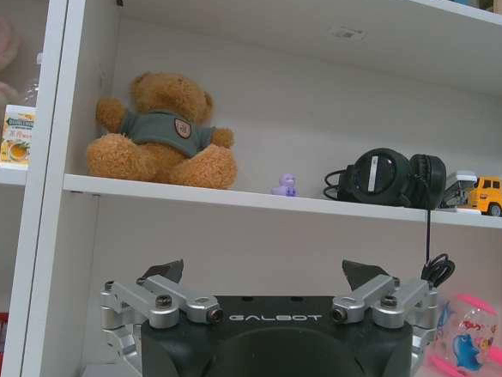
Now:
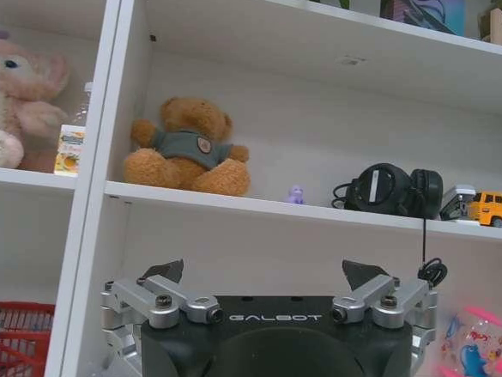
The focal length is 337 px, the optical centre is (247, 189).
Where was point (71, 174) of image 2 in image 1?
[21, 167]
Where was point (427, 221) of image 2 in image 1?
[432, 213]
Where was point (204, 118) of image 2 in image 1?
[182, 98]
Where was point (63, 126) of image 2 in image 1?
[9, 107]
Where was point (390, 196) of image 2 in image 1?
[391, 185]
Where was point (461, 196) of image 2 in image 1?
[461, 182]
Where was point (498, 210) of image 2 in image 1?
[495, 196]
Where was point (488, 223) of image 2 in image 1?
[486, 210]
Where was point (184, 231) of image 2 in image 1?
[162, 224]
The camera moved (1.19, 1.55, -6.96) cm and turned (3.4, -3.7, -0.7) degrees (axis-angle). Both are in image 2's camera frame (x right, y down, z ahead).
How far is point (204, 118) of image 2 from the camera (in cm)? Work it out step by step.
Same point in image 1: (182, 98)
Lens distortion: small
Corrected for the turn = (182, 98) rotated by (-3.4, 3.7, 0.7) degrees = (206, 119)
Disparity in x = 206 - 204 = 2 px, too small to triangulate
Depth: about 63.2 cm
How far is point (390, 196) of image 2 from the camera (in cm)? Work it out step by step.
Same point in image 1: (391, 185)
Lens distortion: small
Corrected for the turn = (391, 185) rotated by (-3.4, 3.7, 0.7) degrees = (418, 207)
Disparity in x = 418 - 390 = 28 px
Pixels from centre = 418 - 247 = 171 px
Depth = (focal length * move right - pixels from centre * move ahead) / disparity = (337 * 1.19 - 171 * (-6.96)) / 28 = (401.03 - (-1190.16)) / 28 = 1591.19 / 28 = 56.8 cm
